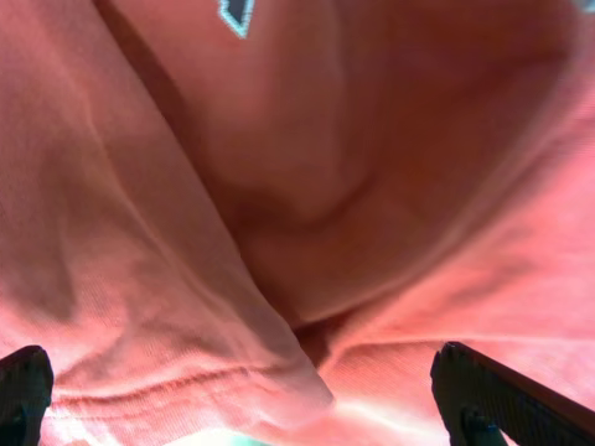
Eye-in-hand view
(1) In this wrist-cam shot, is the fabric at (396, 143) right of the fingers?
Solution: Yes
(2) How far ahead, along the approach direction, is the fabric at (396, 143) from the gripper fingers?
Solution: Approx. 5.1 centimeters
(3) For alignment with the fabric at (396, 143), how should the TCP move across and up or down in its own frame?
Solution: Right by 4.7 centimeters and up by 4.0 centimeters
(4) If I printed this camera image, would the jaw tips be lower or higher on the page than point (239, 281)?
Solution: Lower
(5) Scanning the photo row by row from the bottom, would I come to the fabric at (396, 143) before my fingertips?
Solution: No
